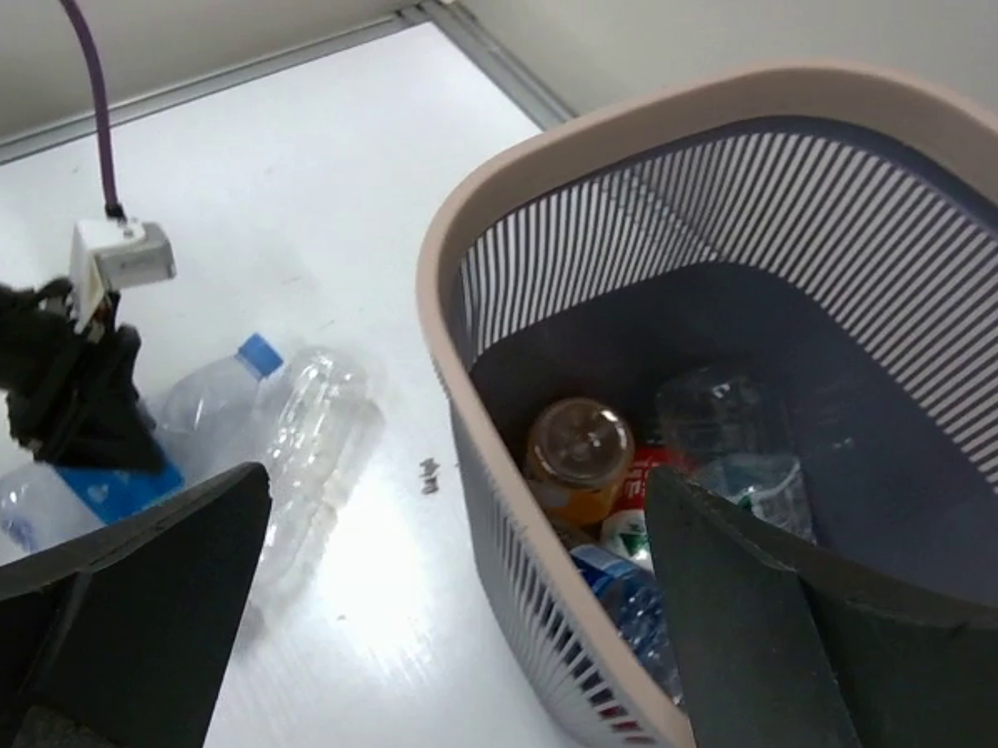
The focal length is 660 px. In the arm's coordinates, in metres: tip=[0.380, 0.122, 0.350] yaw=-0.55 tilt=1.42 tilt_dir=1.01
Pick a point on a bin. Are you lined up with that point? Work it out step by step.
Bin: at (792, 220)
Going straight down, the gripper lands at: (449, 685)
Error right in the picture ~ 0.167 m
Error up in the picture ~ 0.185 m
Picture right, in the arm's axes = (cos(yaw), sin(yaw)) = (cos(-0.55), sin(-0.55)) = (0.853, -0.523)
Picture up, in the arm's axes = (-sin(yaw), cos(yaw)) = (0.523, 0.853)
Move = error right * picture right + error up * picture up = 0.167 * (0.853, -0.523) + 0.185 * (0.523, 0.853) = (0.239, 0.070) m
Target = tip + move = (0.380, 0.122) + (0.239, 0.070) = (0.619, 0.192) m
Distance to move = sqrt(0.239**2 + 0.070**2) = 0.249 m
Lined up (within 0.02 m)? 0.249 >= 0.02, so no
